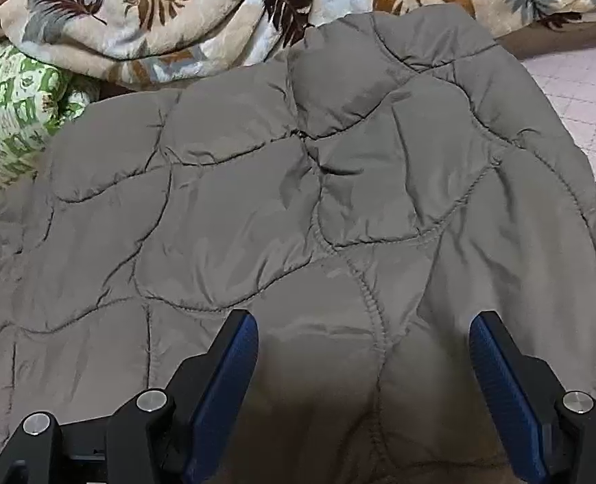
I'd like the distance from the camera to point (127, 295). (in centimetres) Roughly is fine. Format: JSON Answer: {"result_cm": 19}
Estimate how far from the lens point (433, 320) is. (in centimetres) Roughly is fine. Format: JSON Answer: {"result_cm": 15}
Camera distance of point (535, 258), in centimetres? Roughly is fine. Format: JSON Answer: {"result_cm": 13}
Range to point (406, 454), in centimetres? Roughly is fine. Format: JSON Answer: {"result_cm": 13}
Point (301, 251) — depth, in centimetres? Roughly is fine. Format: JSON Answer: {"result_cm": 18}
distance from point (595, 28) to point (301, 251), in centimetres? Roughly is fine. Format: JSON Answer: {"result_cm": 44}
